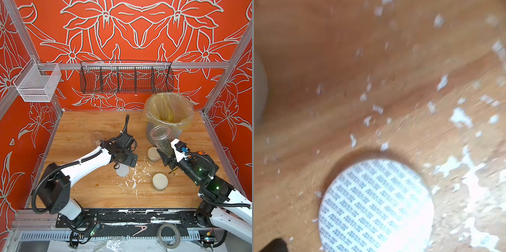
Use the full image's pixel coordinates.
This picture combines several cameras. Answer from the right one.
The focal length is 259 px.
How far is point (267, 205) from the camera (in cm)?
19.1
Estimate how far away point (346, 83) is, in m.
0.196
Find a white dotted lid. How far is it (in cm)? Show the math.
Pixel: (378, 220)
Edge pixels: (319, 212), (432, 228)
Span in the image = √((432 - 319)² + (228 - 212)²) = 114 px
Real span ≈ 8.4 cm
Distance from the camera = focal length × real span / span in the image = 259 × 8.4 / 114 = 19.1 cm
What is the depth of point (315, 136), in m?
0.194
